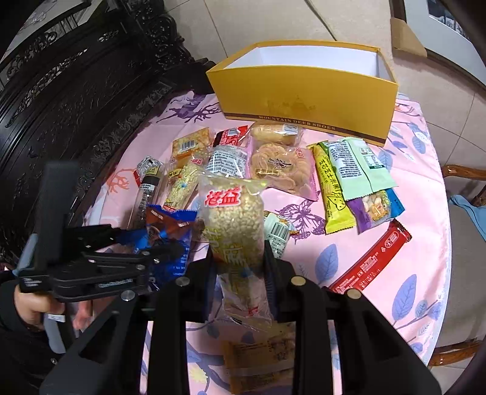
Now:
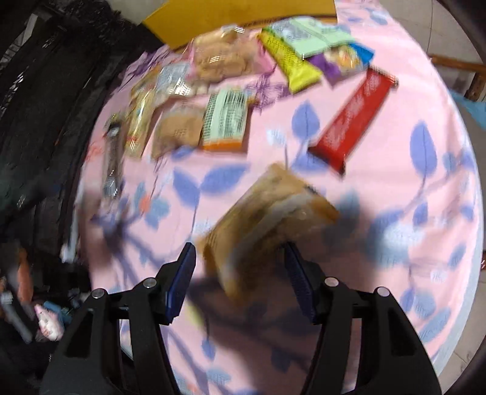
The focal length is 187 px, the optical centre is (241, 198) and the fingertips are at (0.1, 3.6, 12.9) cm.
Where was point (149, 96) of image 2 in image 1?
[195, 174]
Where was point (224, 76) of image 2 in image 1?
[273, 186]
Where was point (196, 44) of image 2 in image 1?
[255, 135]
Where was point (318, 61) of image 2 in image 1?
[356, 205]
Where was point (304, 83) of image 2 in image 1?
[338, 228]
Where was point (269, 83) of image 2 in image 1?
[309, 211]
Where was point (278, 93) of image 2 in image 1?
[314, 226]
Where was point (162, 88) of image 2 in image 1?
[212, 176]
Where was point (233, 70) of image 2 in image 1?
[283, 185]
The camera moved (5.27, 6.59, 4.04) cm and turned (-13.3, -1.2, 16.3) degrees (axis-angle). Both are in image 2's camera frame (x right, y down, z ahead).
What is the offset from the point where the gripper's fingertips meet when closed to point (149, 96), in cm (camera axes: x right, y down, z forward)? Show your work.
Same point in image 1: (195, 174)
Lens distortion: too large to triangulate
Depth by eye ≈ 20.9 cm
Right of the camera ≈ -12.8 cm
Down from the camera ≈ -14.2 cm
From the fingertips = (right, down, depth) − fingertips = (-12.8, -14.2, 20.9) − (0.1, 3.6, 12.9) = (-12.9, -17.8, 8.0) cm
Would closing now pinch that exact spot? no
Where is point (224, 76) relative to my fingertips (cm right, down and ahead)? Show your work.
Same point in image 1: (273, 186)
Lens distortion: too large to triangulate
Depth by eye ≈ 18.8 cm
Right of the camera ≈ -2.0 cm
Down from the camera ≈ -14.6 cm
From the fingertips = (right, down, depth) − fingertips = (-2.0, -14.6, 18.8) − (0.1, 3.6, 12.9) = (-2.1, -18.2, 5.9) cm
Would closing now pinch that exact spot? no
